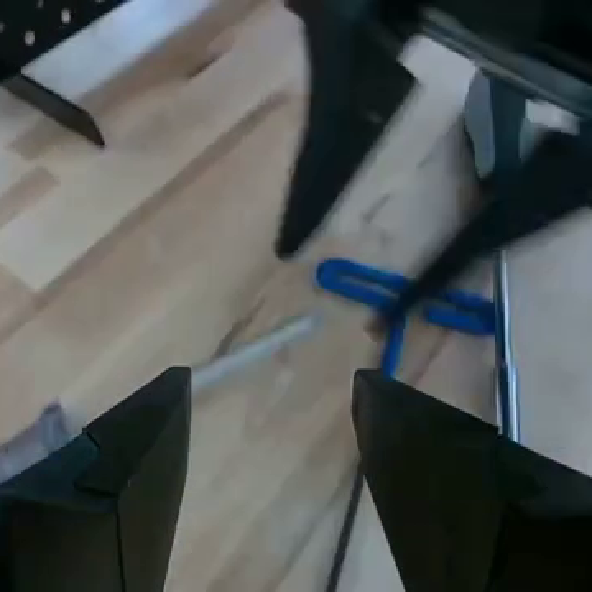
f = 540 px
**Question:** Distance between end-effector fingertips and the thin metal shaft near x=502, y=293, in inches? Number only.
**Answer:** 6.7

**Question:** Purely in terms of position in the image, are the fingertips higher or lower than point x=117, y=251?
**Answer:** lower

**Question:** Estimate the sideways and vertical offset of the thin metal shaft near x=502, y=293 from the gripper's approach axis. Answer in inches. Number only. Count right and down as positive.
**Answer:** (4.4, 0.8)

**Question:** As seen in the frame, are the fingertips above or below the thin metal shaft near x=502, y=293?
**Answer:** below

